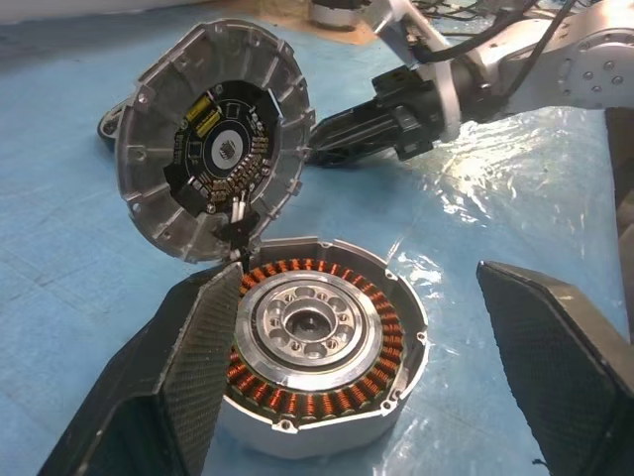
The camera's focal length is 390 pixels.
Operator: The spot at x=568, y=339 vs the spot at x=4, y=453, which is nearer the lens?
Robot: the spot at x=568, y=339
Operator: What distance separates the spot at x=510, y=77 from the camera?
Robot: 253mm
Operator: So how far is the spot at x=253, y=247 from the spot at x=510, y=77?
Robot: 205mm
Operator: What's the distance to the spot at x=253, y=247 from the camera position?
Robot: 177mm
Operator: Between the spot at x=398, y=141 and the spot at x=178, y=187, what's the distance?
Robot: 178mm
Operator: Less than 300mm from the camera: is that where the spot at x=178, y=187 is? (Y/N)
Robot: Y
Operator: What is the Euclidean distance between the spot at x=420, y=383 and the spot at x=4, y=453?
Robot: 159mm
